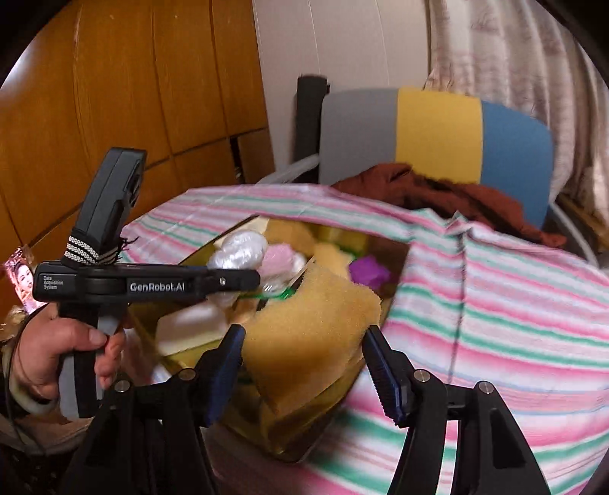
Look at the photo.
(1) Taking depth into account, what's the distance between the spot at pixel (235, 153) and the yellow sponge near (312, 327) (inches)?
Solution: 52.7 inches
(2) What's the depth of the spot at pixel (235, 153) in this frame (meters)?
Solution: 1.198 meters
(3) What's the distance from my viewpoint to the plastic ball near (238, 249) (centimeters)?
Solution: 19.9 centimeters
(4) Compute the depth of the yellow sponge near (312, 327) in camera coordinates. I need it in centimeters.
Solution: 11.6 centimeters
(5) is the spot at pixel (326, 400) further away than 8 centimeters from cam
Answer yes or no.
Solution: Yes
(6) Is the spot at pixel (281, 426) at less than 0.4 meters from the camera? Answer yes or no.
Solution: Yes
